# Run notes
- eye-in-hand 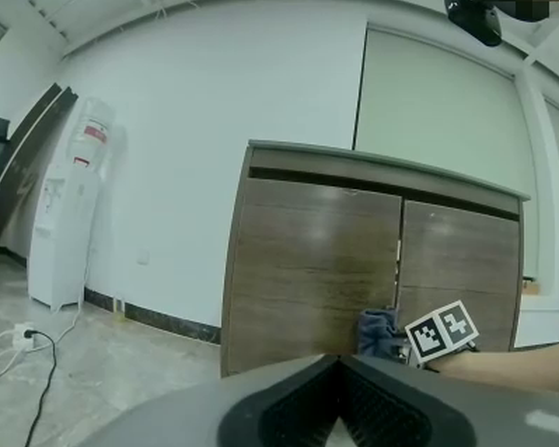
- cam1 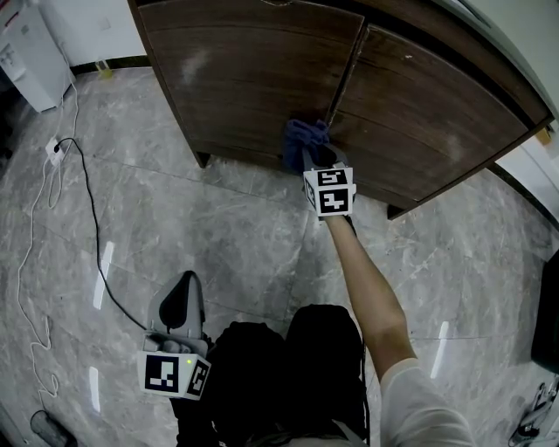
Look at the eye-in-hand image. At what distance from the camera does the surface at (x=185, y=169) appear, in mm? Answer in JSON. {"answer_mm": 1190}
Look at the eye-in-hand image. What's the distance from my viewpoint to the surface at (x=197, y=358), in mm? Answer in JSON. {"answer_mm": 807}
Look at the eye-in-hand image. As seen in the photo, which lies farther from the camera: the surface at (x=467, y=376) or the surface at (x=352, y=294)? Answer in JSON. {"answer": "surface at (x=352, y=294)"}
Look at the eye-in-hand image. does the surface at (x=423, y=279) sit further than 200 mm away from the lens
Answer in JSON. {"answer": true}
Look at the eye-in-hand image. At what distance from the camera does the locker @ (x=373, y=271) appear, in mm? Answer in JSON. {"answer_mm": 407}
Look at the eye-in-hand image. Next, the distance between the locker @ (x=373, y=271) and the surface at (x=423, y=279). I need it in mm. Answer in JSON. {"answer_mm": 121}
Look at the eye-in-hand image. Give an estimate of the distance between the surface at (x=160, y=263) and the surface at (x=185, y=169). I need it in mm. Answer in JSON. {"answer_mm": 519}
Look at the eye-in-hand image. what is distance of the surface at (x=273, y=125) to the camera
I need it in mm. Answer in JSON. {"answer_mm": 1147}
